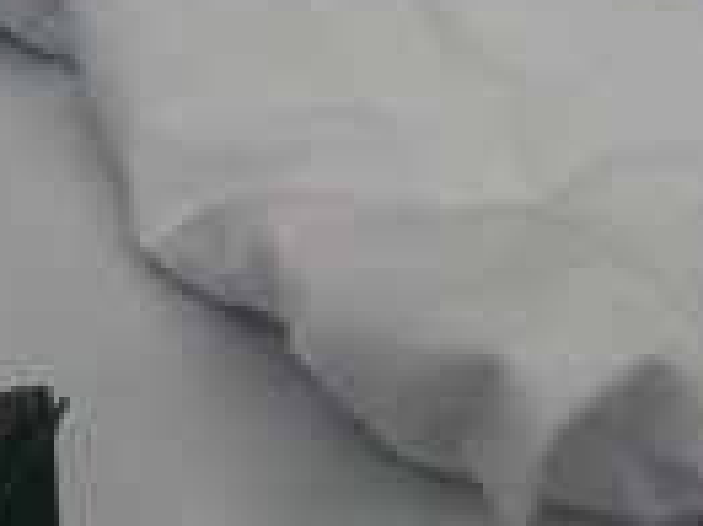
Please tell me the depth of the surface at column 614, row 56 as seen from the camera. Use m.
0.249 m

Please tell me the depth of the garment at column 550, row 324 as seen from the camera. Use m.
0.151 m

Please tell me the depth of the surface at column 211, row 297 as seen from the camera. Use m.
0.193 m

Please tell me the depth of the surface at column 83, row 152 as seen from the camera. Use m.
0.221 m

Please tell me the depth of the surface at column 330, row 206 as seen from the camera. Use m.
0.192 m

